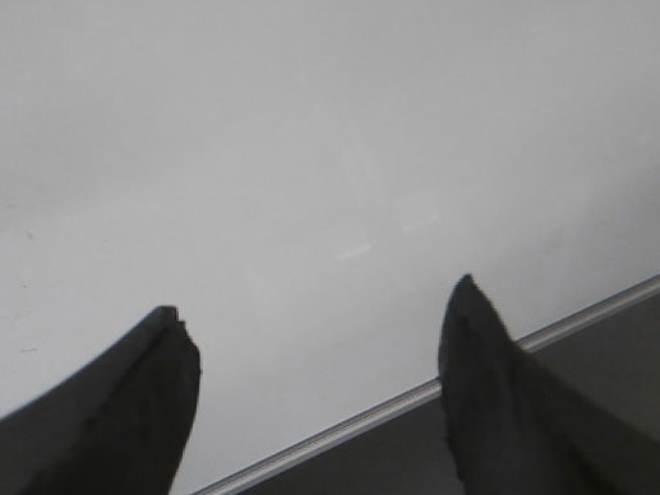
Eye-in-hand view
The camera is separated from point column 520, row 399 by 8 cm.
In camera coordinates, point column 624, row 288 has a depth of 50 cm.
Comparing point column 386, row 490 and point column 82, row 198, the more distant object is point column 386, row 490.
Straight-line distance, point column 44, row 331 to point column 624, row 288: 42 cm.
Measured from the camera, point column 175, row 9 is 29 cm away.
